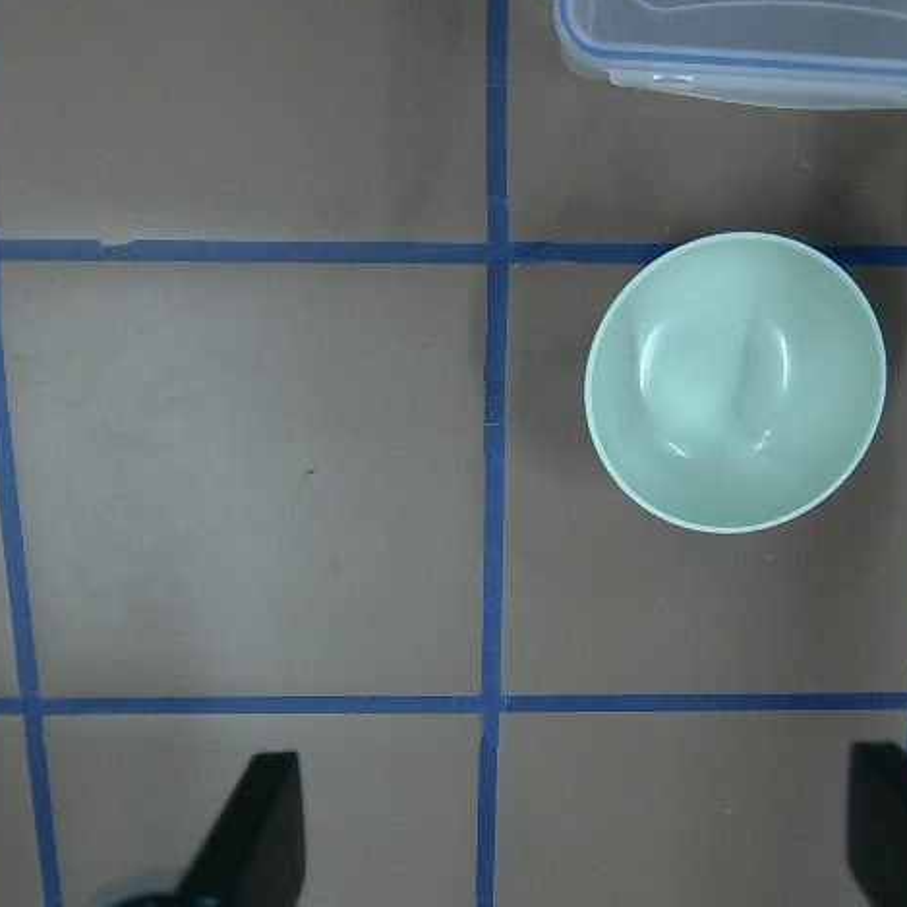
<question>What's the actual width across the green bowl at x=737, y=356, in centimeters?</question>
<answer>I'd say 13.3 cm.</answer>
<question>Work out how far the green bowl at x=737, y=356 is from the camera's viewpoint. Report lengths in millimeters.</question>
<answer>449 mm or so.</answer>
